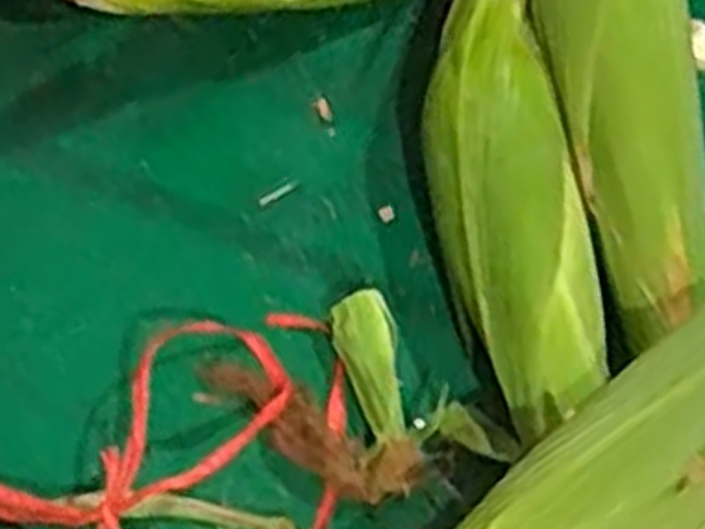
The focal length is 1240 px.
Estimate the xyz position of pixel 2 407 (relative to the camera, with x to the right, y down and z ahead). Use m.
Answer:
(-0.155, 0.064, 0.540)

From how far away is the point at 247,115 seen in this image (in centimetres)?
61.0

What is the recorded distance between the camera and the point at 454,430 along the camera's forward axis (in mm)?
522

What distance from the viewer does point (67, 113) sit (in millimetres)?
605

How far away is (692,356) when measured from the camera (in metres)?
0.485

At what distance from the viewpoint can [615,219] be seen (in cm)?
53.7

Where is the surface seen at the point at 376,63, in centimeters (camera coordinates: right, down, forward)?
(1.2, -10.0, 61.7)

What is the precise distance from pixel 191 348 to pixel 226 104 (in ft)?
0.439

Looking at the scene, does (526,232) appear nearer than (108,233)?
Yes

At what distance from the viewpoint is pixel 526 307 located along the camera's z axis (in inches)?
20.39

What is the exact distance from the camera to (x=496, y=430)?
529mm

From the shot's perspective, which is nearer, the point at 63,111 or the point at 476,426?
the point at 476,426

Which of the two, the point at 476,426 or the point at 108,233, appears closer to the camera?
the point at 476,426

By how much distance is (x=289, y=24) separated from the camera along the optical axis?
0.632 meters

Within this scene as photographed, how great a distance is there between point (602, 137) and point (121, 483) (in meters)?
0.251

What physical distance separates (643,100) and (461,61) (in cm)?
8.0

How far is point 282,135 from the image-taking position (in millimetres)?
602

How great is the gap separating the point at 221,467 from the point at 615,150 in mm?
215

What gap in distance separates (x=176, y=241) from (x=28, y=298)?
0.240ft

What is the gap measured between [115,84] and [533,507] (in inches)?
11.88

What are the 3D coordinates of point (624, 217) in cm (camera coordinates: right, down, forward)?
(11.6, -2.0, 53.5)
